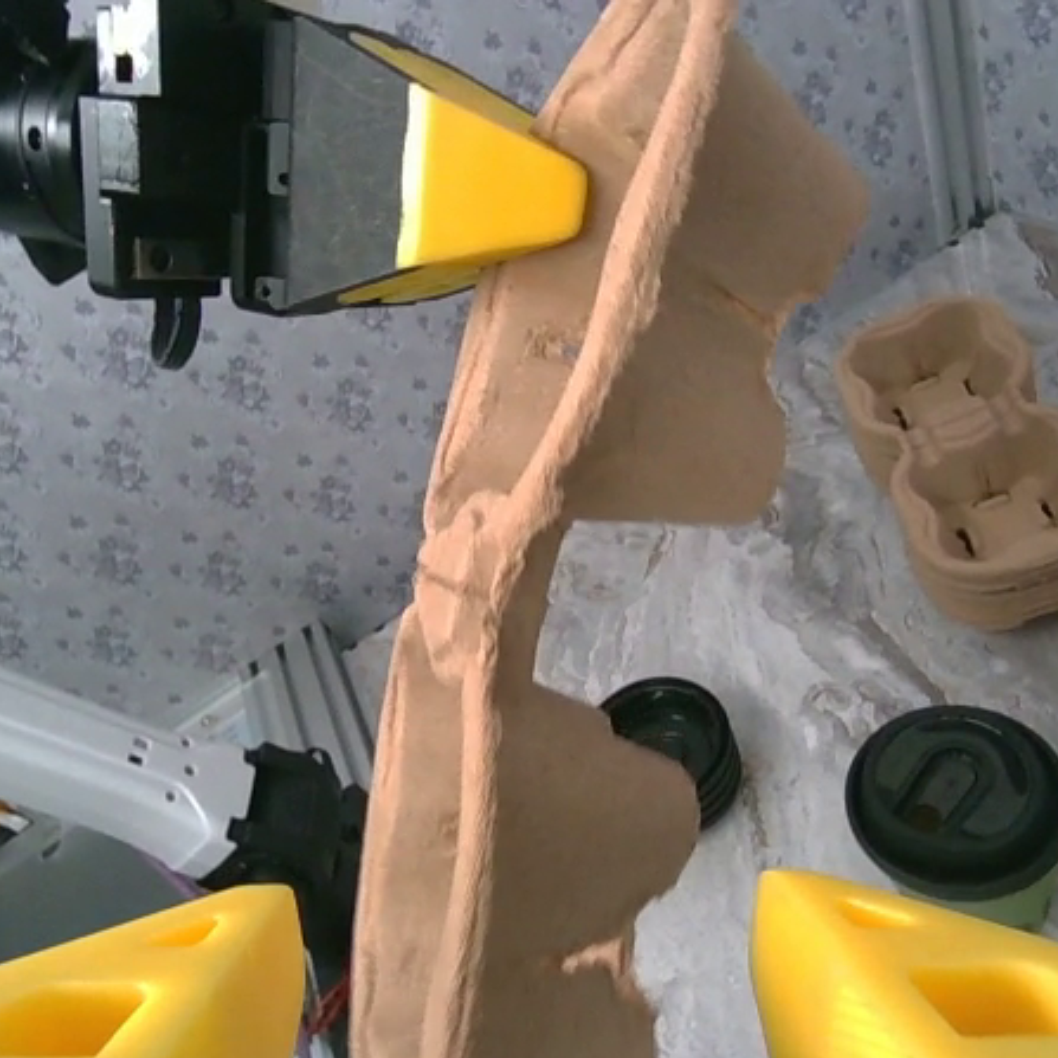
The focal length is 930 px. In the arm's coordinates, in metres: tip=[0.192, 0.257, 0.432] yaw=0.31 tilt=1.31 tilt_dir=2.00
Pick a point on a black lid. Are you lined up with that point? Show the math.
Black lid: pixel (962, 798)
Spot straight below the gripper: below the picture
Error right in the picture ≈ 0.074 m
Error up in the picture ≈ 0.174 m
Picture right, in the arm's axes = (cos(yaw), sin(yaw)) = (cos(0.31), sin(0.31)) = (0.952, 0.305)
Picture up, in the arm's axes = (-sin(yaw), cos(yaw)) = (-0.305, 0.952)
Move = error right * picture right + error up * picture up = 0.074 * (0.952, 0.305) + 0.174 * (-0.305, 0.952) = (0.017, 0.188) m
Goal = tip + move = (0.192, 0.257) + (0.017, 0.188) = (0.209, 0.445) m
Distance to move = sqrt(0.017^2 + 0.188^2) = 0.189 m
Lined up (within 0.02 m)? 0.189 >= 0.02, so no
